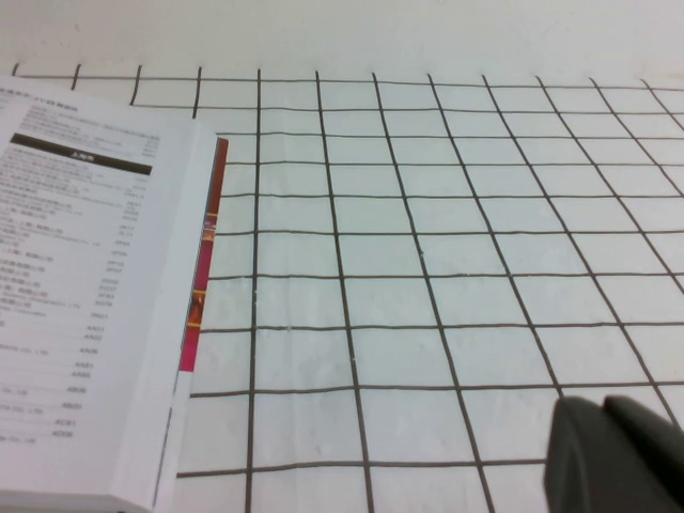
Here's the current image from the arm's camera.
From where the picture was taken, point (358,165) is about 45.5cm away.
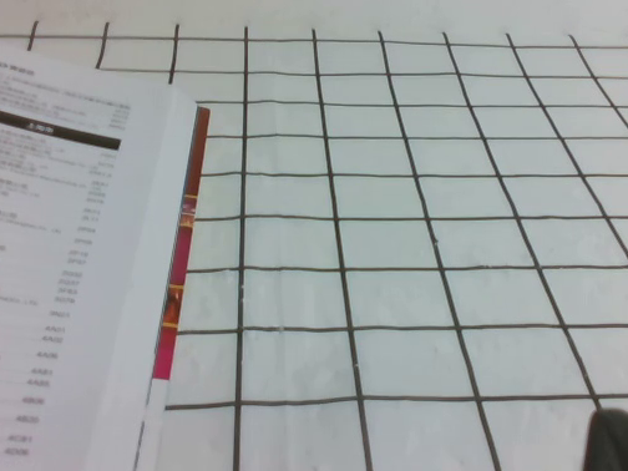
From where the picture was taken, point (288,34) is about 55.6cm away.
